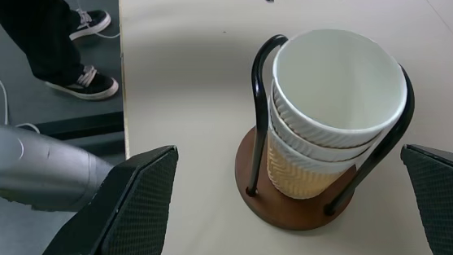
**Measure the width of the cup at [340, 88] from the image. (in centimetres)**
6.8 centimetres

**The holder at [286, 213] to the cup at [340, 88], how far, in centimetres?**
10.9 centimetres

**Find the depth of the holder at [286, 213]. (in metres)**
0.255 metres

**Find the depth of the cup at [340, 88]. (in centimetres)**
21.0 centimetres

